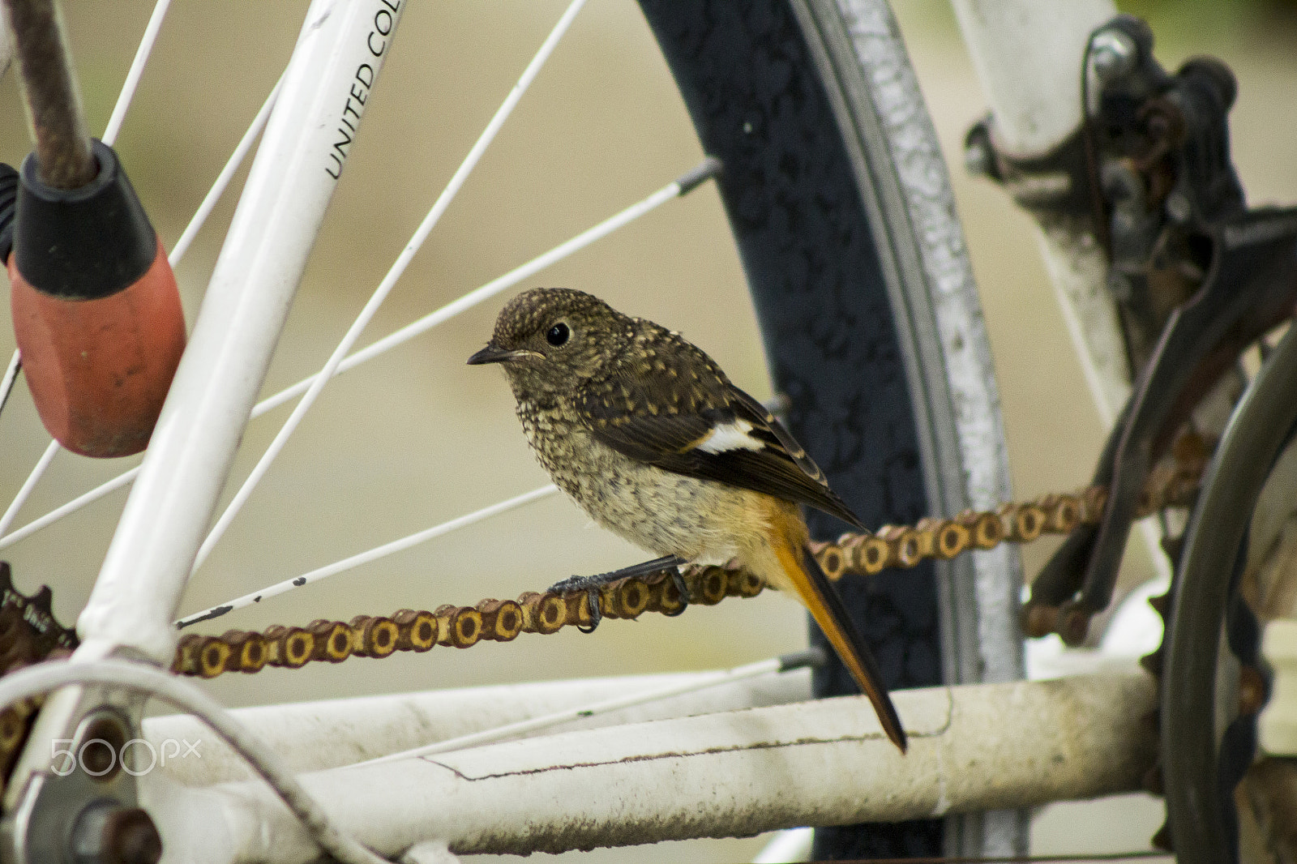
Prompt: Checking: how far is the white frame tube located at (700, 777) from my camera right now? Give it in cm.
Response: 55.7

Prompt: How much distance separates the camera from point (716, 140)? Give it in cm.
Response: 68.4

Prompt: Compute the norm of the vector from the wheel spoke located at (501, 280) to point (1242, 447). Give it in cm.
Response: 24.7

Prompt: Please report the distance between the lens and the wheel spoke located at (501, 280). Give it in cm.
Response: 62.1

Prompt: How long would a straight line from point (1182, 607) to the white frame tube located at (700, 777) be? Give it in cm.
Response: 18.8

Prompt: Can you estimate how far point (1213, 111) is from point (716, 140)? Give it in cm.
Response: 18.2

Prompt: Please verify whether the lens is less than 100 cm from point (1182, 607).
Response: yes

